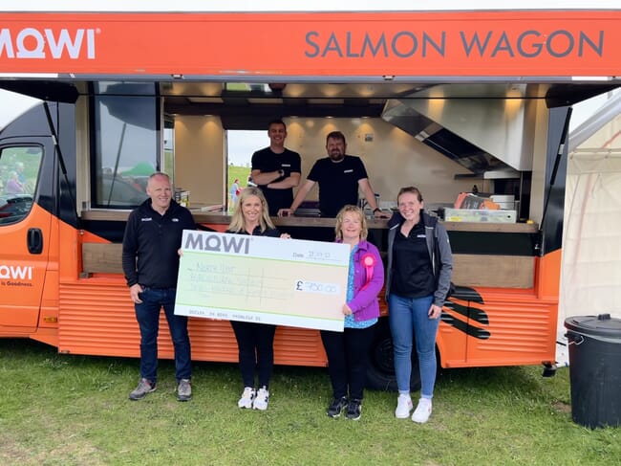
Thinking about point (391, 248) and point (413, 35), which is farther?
point (391, 248)

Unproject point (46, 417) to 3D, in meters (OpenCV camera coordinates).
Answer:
(-1.78, 1.25, 3.42)

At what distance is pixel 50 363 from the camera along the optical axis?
436cm

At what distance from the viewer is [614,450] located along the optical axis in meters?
3.04

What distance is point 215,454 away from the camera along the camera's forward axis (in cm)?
299

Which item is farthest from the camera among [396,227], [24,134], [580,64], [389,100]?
[389,100]

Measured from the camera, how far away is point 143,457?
9.62 ft

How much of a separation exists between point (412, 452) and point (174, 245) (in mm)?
2055

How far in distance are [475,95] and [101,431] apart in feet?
11.6

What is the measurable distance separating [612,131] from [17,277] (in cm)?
519

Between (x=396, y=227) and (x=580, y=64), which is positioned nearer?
(x=580, y=64)

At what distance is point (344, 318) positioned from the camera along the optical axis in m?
3.31

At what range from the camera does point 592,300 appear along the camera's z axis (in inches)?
186

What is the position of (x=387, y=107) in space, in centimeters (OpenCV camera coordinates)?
(86, -141, 570)

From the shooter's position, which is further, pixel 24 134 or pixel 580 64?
pixel 24 134

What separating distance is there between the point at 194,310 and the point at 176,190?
1897mm

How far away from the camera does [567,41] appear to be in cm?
274

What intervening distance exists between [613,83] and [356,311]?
199 cm

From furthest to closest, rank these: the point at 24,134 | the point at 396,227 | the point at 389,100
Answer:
the point at 389,100, the point at 24,134, the point at 396,227

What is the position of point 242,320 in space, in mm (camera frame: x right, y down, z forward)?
(-461, 587, 3420)

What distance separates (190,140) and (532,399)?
5212 mm

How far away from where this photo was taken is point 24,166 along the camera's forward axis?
409cm

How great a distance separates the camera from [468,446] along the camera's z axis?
3.15 metres
